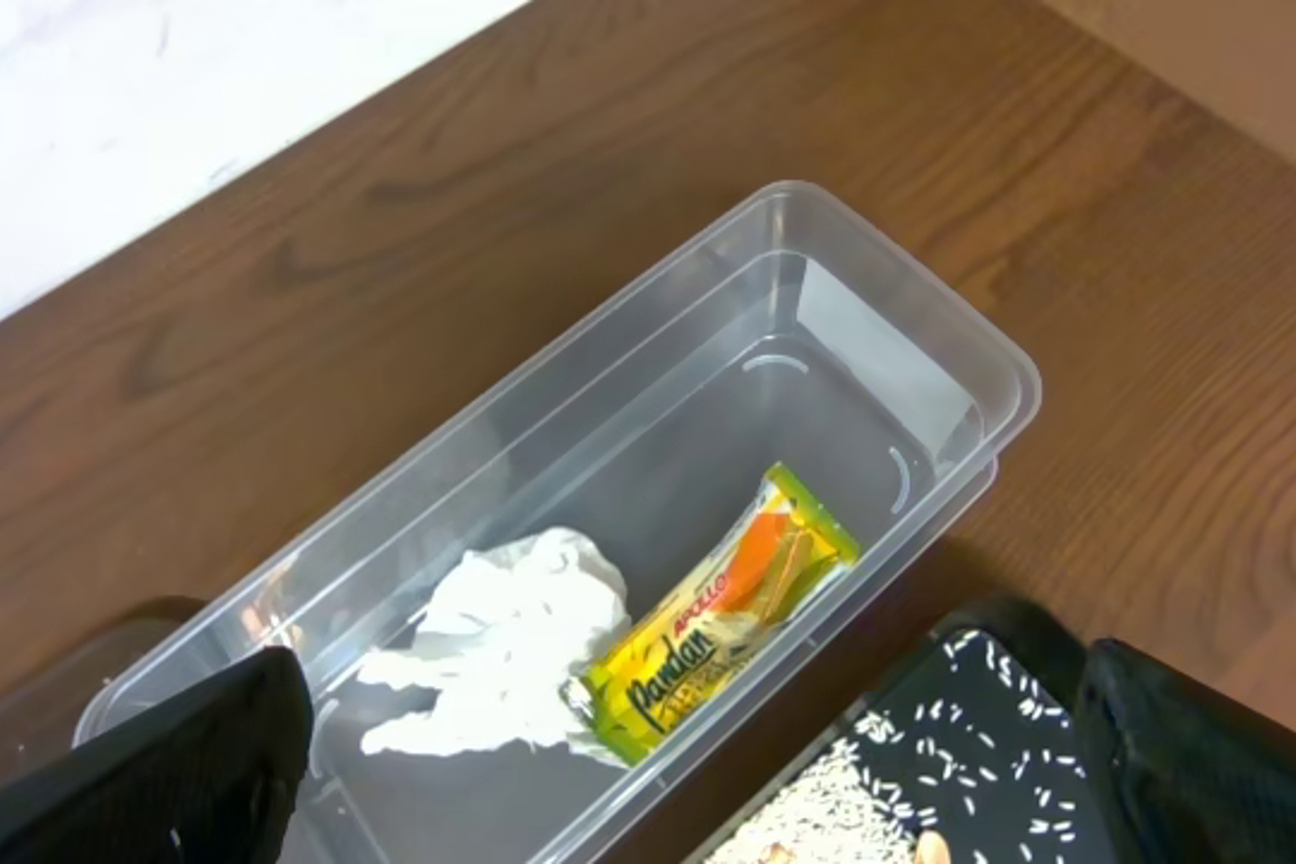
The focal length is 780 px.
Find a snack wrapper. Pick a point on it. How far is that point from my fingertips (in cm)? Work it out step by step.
Where the fingertips would meet: pixel (675, 714), depth ≈ 9.5 cm
Snack wrapper: pixel (788, 550), depth ≈ 33.7 cm
Ahead = object depth − fingertip depth = 33.7 − 9.5 = 24.2 cm
Right of the fingertips ≈ 4.8 cm
Down from the fingertips ≈ 1.8 cm
Distance = √(ahead² + right² + down²) = √(24.2² + 4.8² + 1.8²) = 24.7 cm
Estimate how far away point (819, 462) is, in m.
0.366
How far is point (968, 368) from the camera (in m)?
0.293
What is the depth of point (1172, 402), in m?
0.369
